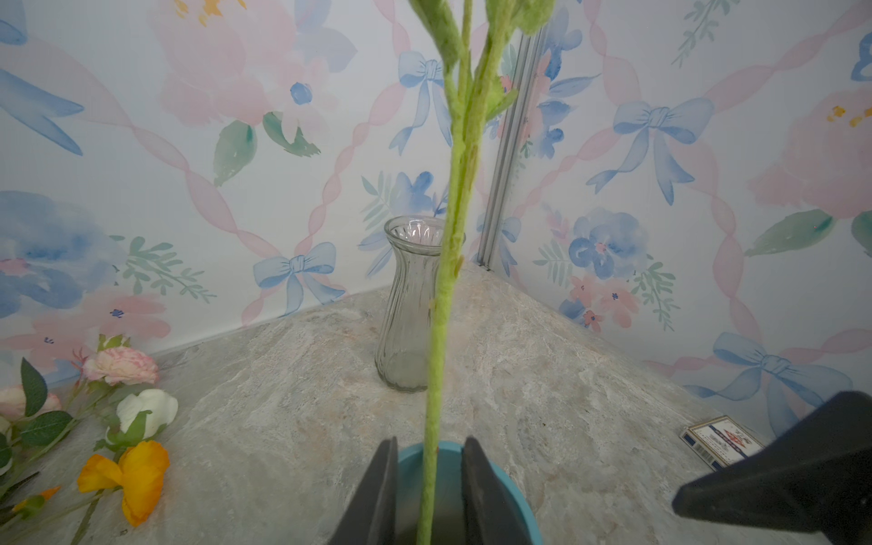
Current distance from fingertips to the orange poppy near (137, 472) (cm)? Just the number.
34.5

